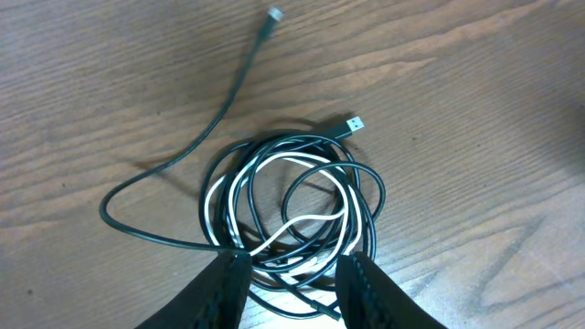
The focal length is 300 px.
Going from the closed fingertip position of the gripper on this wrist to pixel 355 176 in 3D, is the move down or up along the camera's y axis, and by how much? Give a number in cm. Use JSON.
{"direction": "up", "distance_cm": 2.3}

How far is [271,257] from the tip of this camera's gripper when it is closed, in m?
0.167

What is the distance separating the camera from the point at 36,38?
0.870 ft

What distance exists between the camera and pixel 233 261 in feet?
0.303

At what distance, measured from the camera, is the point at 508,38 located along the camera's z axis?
0.292 m

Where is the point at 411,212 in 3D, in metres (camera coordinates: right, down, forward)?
(0.108, 0.044, 0.273)

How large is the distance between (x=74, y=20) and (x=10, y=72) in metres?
0.072

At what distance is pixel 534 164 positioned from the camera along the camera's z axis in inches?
11.15

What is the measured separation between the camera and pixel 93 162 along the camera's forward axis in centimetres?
26.0

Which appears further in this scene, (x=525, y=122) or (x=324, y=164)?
(x=525, y=122)

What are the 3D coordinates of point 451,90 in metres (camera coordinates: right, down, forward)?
(0.151, -0.071, 0.284)

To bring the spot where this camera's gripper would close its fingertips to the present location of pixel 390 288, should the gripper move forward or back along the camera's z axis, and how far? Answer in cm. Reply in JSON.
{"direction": "back", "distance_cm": 2.5}

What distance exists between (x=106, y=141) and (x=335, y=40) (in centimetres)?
22.8

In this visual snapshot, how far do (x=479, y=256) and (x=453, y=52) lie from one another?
0.643 feet

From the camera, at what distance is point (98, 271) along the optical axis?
0.253 metres

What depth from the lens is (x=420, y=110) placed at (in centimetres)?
28.1

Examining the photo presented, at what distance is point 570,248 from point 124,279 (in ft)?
1.347

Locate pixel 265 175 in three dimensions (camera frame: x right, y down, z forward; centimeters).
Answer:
(-2.6, 1.0, 26.8)

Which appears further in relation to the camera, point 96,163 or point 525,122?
point 525,122

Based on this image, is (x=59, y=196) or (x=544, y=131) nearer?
(x=59, y=196)

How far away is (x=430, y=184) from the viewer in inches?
10.86

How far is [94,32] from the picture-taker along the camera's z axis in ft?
0.881

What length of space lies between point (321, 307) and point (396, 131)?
172mm

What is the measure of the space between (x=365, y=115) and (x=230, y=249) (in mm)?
170

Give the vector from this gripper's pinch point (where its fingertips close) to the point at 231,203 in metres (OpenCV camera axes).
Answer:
(-0.052, -0.001, 0.155)
